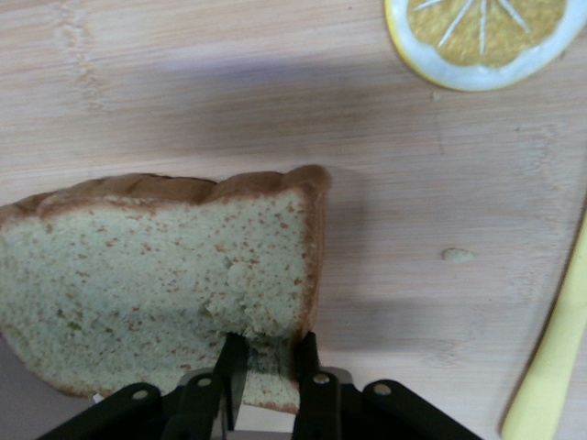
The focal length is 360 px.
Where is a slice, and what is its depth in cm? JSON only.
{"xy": [465, 45], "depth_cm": 10.9}
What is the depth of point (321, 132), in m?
0.13
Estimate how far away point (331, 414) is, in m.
0.09
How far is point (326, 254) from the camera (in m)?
0.15
